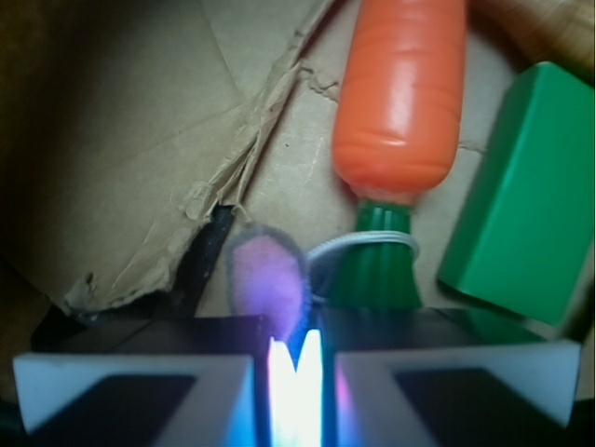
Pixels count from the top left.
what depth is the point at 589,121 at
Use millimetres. It's roughly 68 millimetres from the lens.
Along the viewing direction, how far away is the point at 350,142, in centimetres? Depth: 7.1 centimetres.
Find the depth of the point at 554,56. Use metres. Depth: 0.072 metres.
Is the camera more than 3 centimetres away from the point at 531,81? Yes.
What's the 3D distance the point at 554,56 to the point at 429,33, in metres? Roughly 0.040 metres.
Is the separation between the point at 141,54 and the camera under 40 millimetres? No.
